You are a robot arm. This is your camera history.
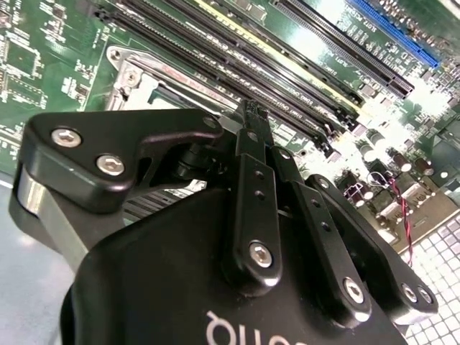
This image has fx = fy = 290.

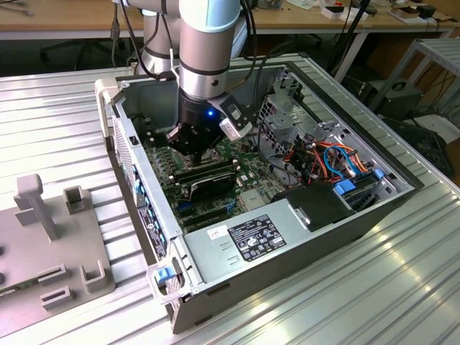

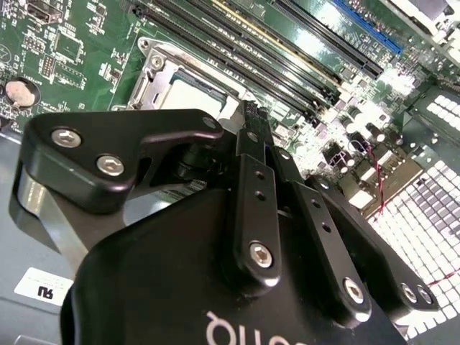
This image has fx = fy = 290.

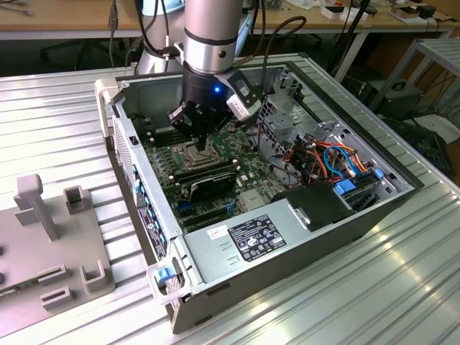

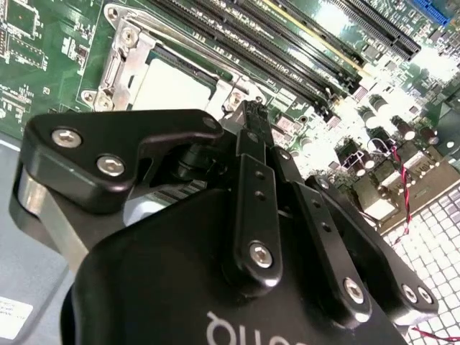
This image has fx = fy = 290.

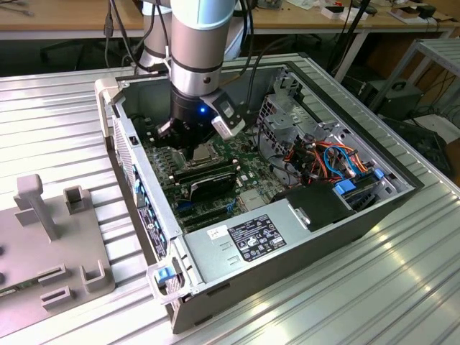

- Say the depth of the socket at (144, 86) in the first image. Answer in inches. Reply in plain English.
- Depth: 6.3 inches.
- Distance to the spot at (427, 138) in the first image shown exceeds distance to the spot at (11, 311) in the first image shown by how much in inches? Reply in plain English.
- It's 1.3 inches deeper.
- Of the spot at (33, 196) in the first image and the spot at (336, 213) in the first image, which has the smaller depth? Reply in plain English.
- The spot at (33, 196) in the first image.
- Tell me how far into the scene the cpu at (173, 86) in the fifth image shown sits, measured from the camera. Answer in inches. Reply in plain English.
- Estimated at 6.7 inches.
